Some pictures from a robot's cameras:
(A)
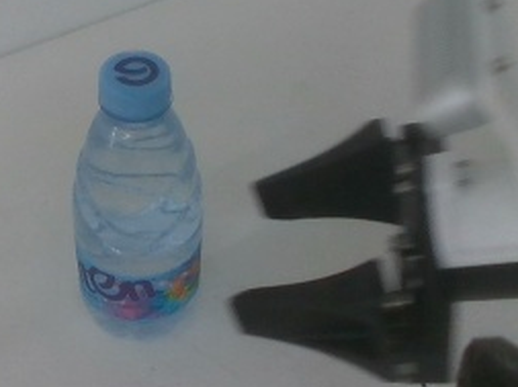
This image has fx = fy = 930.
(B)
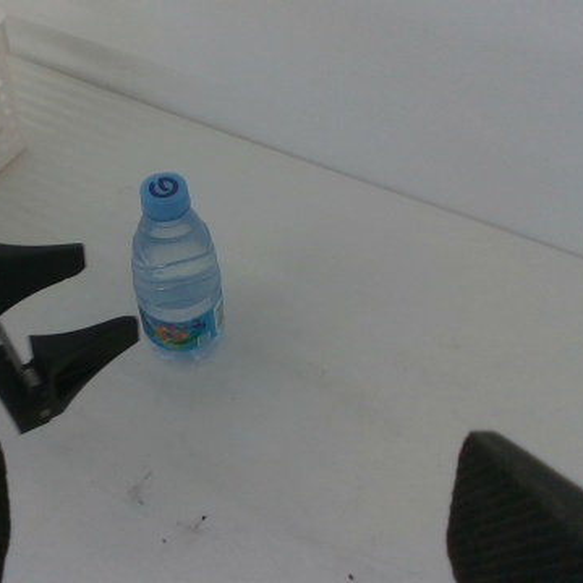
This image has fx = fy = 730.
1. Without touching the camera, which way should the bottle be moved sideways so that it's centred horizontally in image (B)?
Right
